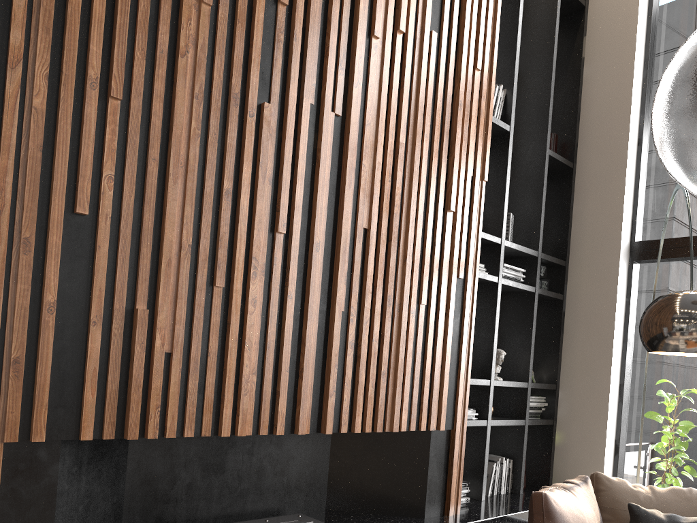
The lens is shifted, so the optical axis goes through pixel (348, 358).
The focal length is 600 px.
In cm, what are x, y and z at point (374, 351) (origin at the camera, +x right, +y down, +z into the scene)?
(14, -4, 324)

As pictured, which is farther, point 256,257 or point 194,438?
point 194,438

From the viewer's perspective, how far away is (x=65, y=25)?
213 centimetres

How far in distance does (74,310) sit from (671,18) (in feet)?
16.6

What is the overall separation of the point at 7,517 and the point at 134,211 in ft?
4.00

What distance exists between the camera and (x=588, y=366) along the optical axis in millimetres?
4786

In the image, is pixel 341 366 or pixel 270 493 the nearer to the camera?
pixel 341 366

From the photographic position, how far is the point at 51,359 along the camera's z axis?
2.14m

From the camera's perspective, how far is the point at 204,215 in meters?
2.53

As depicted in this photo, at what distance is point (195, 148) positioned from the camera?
2.48m

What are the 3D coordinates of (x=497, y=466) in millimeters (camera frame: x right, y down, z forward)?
(1138, 819, 4538)

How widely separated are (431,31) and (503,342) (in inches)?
93.1

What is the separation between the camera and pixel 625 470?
188 inches

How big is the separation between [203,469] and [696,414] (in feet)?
11.8

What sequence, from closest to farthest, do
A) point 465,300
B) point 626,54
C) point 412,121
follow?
1. point 412,121
2. point 465,300
3. point 626,54

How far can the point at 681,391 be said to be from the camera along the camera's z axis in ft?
14.8

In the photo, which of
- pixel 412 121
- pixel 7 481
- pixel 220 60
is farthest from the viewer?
pixel 412 121

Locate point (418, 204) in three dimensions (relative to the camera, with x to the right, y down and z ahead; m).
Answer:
(0.41, -0.89, 3.44)

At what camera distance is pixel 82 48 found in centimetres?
218

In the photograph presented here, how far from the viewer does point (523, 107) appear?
15.8 ft

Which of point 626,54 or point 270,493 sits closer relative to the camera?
point 270,493

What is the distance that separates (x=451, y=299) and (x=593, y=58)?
283 cm

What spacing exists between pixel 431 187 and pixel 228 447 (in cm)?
189
